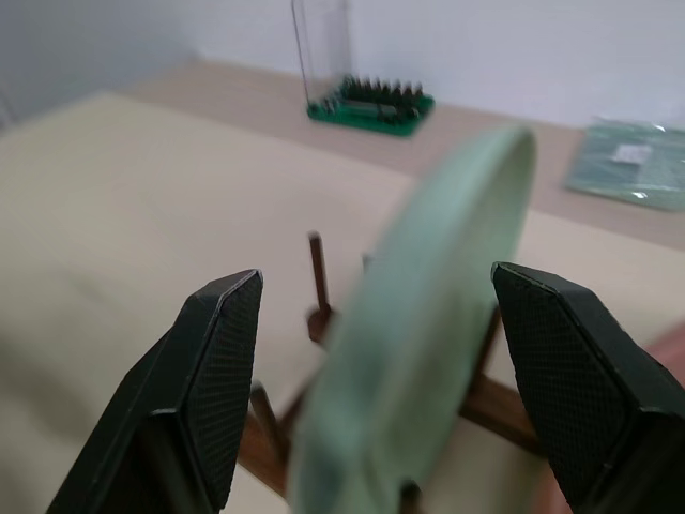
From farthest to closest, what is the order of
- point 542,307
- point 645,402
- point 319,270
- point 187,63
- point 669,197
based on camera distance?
point 187,63 → point 669,197 → point 319,270 → point 542,307 → point 645,402

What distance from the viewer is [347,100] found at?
592 mm

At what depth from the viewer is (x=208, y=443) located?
2.57 inches

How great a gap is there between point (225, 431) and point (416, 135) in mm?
516

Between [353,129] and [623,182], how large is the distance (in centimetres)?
31.8

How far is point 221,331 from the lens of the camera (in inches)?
2.83

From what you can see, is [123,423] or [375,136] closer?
[123,423]

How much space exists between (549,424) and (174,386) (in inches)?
2.54

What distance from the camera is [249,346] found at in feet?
0.302

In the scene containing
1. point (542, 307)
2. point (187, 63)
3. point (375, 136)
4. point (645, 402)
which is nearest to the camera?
point (645, 402)

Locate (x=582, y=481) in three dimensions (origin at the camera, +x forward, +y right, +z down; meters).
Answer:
(0.067, 0.039, 0.036)

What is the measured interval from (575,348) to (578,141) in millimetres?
496

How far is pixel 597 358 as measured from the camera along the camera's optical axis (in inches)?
2.52

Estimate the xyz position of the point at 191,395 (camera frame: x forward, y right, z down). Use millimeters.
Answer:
(60, -21, 20)

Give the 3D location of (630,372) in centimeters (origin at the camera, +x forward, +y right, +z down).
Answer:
(6.1, 4.3, 1.7)

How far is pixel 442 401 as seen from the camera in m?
0.205

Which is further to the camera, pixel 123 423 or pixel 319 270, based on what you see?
pixel 319 270

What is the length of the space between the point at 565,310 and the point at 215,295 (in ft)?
0.205

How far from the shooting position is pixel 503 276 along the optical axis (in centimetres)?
9.8

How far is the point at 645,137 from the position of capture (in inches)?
18.29

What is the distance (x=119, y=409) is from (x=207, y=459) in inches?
0.62

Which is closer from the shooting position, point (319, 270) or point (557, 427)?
point (557, 427)

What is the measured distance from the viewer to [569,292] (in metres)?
0.076
